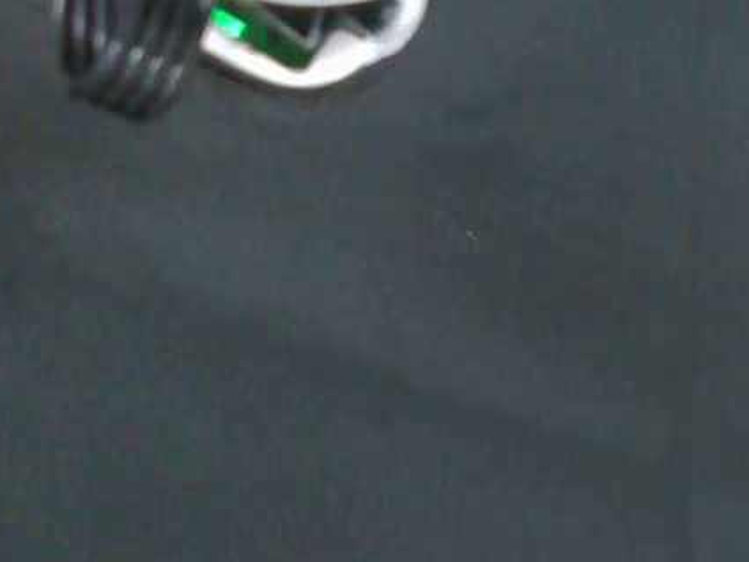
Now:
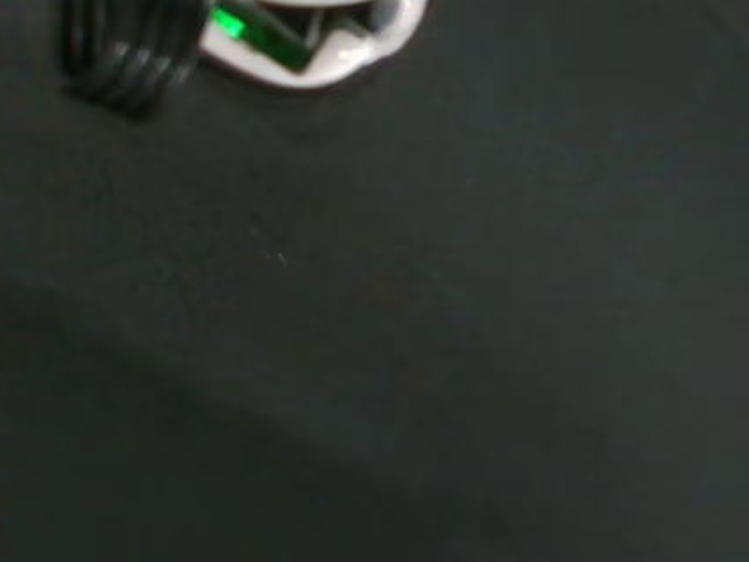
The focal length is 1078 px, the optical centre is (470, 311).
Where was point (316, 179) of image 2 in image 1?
[495, 152]
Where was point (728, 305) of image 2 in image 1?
out of view
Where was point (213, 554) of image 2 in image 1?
[444, 533]
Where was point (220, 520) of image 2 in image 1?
[446, 499]
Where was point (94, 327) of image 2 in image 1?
[295, 329]
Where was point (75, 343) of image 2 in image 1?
[279, 347]
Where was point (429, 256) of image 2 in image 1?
[629, 208]
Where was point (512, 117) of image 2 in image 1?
[703, 49]
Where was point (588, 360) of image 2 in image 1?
out of view
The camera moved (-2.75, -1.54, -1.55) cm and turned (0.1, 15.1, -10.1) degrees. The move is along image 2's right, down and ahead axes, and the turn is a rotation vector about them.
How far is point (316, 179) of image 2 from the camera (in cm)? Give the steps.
Same point in image 1: (495, 152)
Lens distortion: small
With the camera's turn undone = (495, 152) rotated by (-0.1, -15.1, 10.1) degrees = (236, 131)
Shift in x = 236 - 316 = -80 px
Pixels from centre = 236 - 470 = -234 px
Depth = (focal length × move right - pixels from centre × move ahead) / shift = (1078 × (-2.75) - (-234) × (-1.55)) / (-80) = (-2964.5 - 362.7) / (-80) = -3327.2 / (-80) = 41.6 cm
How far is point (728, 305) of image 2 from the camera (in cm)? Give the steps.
Same point in image 1: out of view, so can't triangulate
Depth ≈ 63.2 cm
